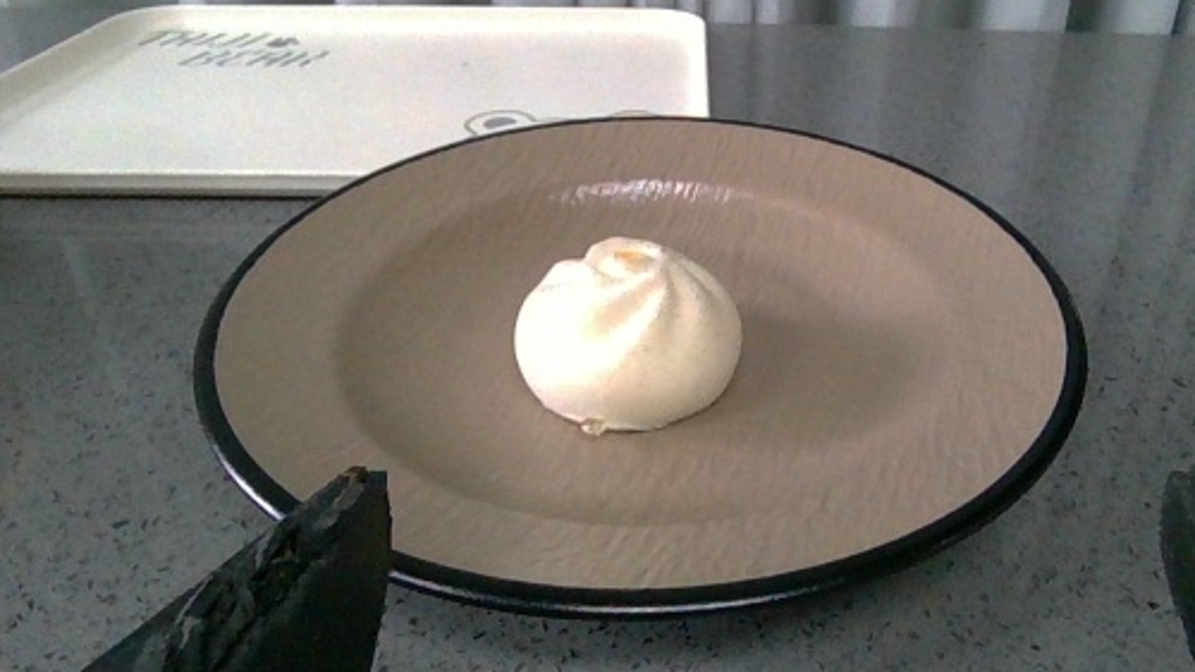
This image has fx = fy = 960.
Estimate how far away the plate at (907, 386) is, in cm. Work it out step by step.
Real size ≈ 20.4 cm
Opposite edges: (197, 365), (1083, 365)
Apparent size = 1083 - 197 = 886 px
Distance from the camera = focal length × real size / apparent size = 960 × 20.4 / 886 = 22.1 cm
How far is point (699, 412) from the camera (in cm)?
25.9
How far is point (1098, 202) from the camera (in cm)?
41.1
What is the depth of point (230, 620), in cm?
7.5
